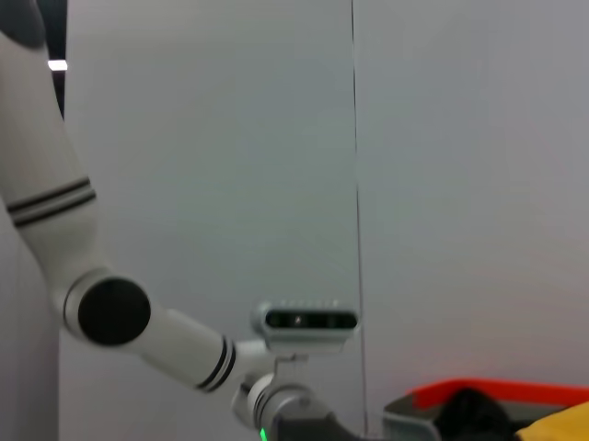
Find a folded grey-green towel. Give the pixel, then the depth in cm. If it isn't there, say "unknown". unknown
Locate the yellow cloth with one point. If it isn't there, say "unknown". x=561, y=424
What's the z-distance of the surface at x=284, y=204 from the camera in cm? 77.2 centimeters
